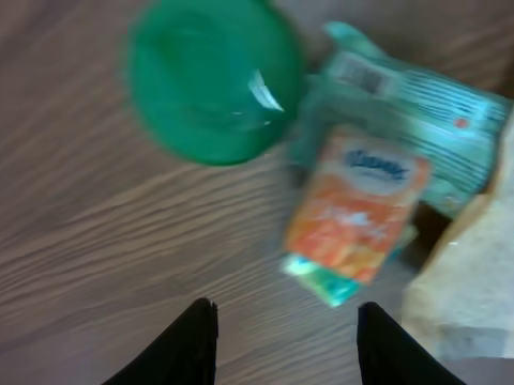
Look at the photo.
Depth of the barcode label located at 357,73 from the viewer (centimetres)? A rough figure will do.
18
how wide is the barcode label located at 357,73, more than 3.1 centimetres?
Nope
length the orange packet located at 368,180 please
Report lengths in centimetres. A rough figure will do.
7
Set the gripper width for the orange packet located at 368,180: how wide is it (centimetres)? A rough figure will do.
5
